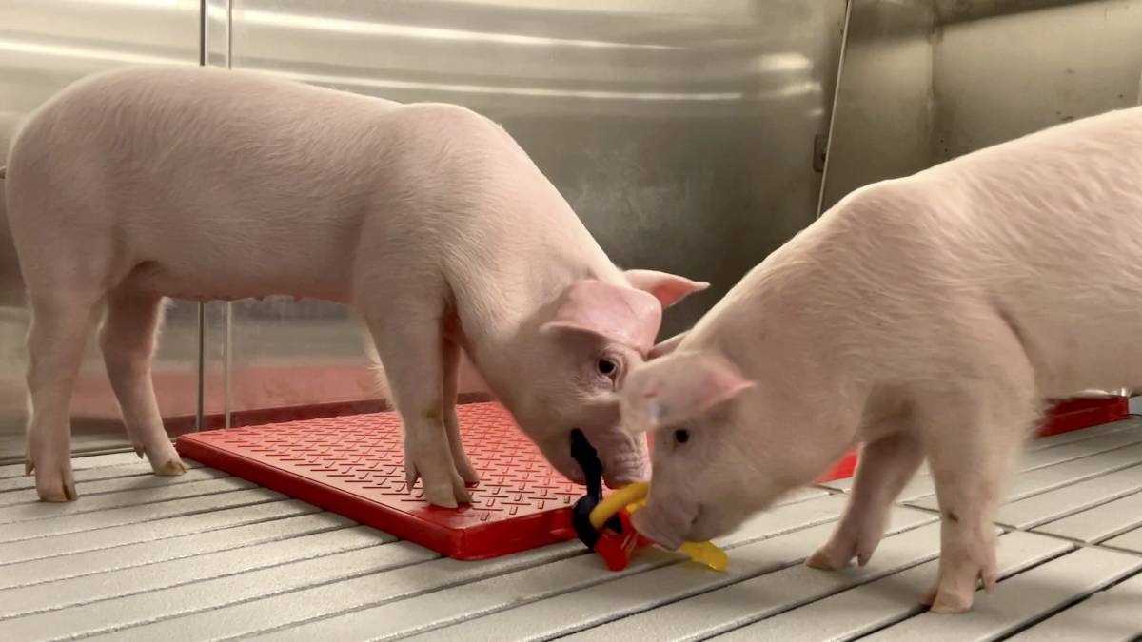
Width of the plastic chew toy at column 616, row 516 please. Give it in feet.
Answer:
0.3
Can u tell how long the plastic chew toy at column 616, row 516 is
Give it in feet.
Answer:
0.6
how long is the yellow plastic key toy at column 636, row 503 actually, not in the image
Give it in feet.
Answer:
0.4
From where this photo was taken, how far away is the yellow plastic key toy at column 636, row 503, in feet?
Answer:
4.9
